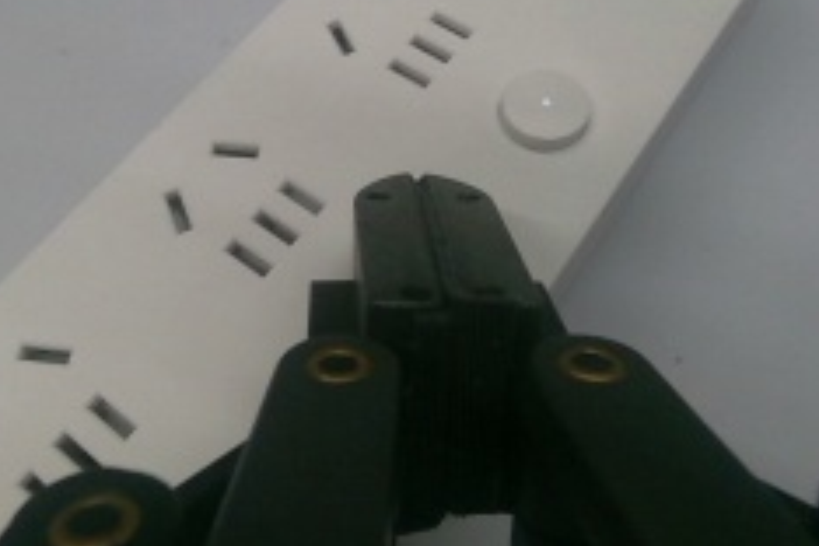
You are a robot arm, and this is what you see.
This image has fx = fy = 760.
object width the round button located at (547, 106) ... 14 mm
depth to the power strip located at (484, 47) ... 131 mm
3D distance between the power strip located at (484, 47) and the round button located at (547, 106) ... 17 mm
